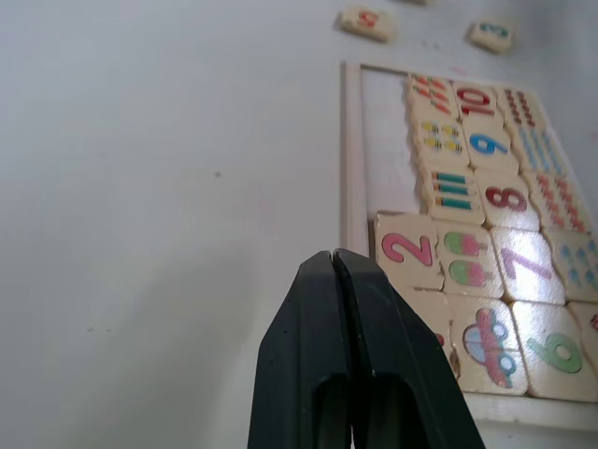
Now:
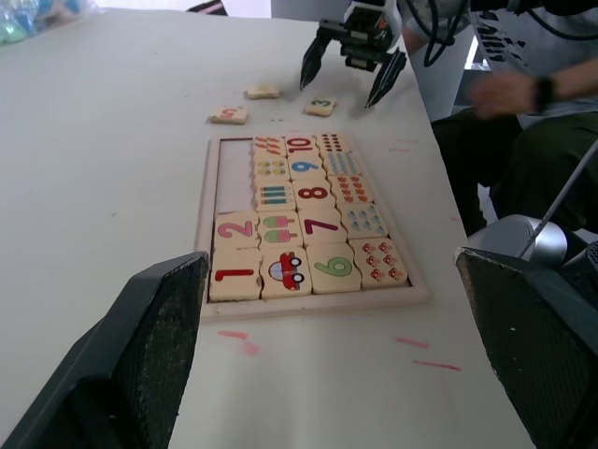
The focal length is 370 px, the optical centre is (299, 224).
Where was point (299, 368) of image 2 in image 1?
out of view
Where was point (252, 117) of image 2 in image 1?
[398, 33]
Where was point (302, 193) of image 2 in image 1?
[491, 195]
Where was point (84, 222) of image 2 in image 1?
[179, 183]
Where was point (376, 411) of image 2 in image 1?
out of view
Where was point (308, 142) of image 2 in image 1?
[487, 100]
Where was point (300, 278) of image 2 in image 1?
[510, 364]
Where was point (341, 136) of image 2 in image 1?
[529, 97]
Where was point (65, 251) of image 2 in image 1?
[156, 235]
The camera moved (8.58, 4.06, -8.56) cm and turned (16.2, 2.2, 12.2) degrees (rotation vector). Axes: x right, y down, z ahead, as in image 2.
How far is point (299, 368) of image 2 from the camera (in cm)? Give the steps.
Match in image 1: out of view, so can't triangulate
Depth ≈ 17.1 cm
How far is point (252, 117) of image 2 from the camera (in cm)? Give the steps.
Match in image 1: (398, 33)
Lens distortion: small
Without the rotation = (398, 33) rotated by (-16.2, -2.2, -12.2) degrees = (346, 139)
Disparity in x = 346 - 252 = 94 px
Pixels from centre = 346 - 299 = 47 px
Depth = (focal length × move right - pixels from centre × move ahead) / disparity = (370 × 8.58 - 47 × (-8.56)) / 94 = (3174.6 - (-402.32)) / 94 = 3576.92 / 94 = 38.1 cm
